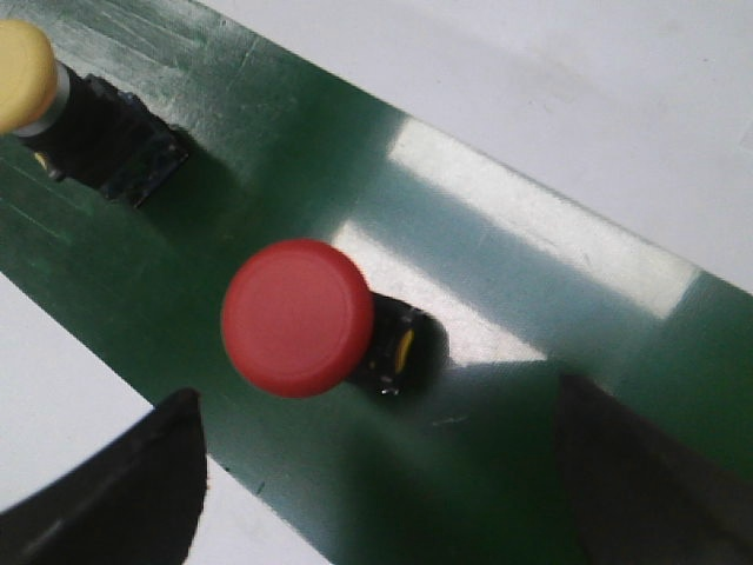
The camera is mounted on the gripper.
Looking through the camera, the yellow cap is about 16.7 cm away.
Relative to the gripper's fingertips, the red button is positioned 2.0 cm left, 1.7 cm up and 2.1 cm forward.
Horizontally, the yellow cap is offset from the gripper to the left.
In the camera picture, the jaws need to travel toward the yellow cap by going up.
